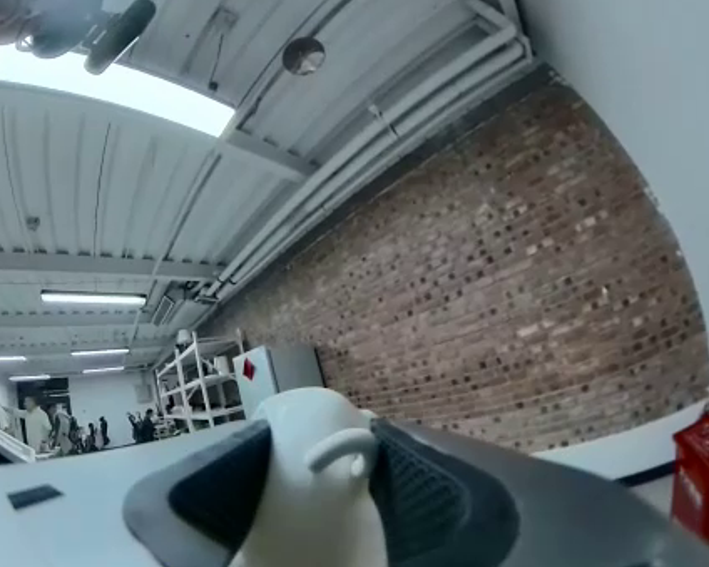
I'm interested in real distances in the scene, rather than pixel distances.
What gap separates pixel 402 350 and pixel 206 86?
201.3 centimetres

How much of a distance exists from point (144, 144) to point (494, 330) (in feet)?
7.862

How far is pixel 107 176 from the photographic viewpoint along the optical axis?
3.874 ft

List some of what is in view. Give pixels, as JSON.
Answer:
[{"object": "soap dish", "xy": [311, 505]}]

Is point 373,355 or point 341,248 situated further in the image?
point 341,248

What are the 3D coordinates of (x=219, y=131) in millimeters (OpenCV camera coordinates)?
(-657, -780, 1051)

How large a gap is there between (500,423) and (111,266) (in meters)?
3.432

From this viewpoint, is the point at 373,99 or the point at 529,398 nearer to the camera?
the point at 529,398

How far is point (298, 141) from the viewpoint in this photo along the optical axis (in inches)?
66.60

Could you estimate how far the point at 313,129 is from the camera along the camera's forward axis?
64.42 inches

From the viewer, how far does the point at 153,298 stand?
9.275ft

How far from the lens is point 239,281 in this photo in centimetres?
257.1

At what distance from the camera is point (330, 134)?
5.685ft

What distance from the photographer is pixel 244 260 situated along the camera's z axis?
7.463 ft

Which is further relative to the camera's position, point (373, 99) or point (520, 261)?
point (373, 99)

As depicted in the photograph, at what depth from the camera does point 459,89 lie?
4.007 ft

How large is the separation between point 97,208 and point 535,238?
2986 millimetres

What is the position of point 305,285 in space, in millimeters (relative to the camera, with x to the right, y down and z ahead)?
(-446, 14, 2244)
